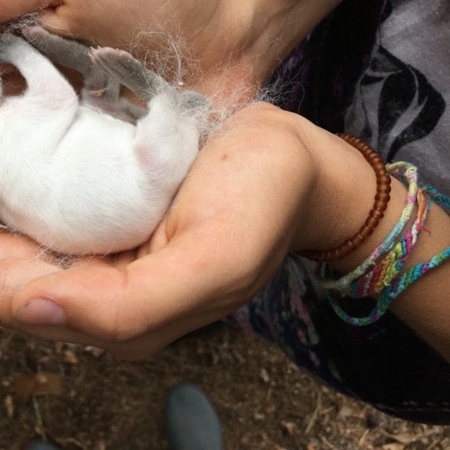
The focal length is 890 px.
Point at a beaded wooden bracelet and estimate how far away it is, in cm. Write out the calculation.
Location: (373, 213)
Edge pixels: (334, 261), (379, 156)
Size in pixels = √((379 − 334)² + (261 − 156)²) = 114 px
Physical size ≈ 3.4 cm
Depth = focal length × physical size / size in pixels = 890 × 3.4 / 114 = 26.5 cm
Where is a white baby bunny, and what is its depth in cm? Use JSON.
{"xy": [38, 144], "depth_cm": 29.4}
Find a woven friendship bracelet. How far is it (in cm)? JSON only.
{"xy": [411, 271], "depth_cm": 26.0}
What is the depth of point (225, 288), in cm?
23.5
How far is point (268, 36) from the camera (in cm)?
31.9
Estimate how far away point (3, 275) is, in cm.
26.2
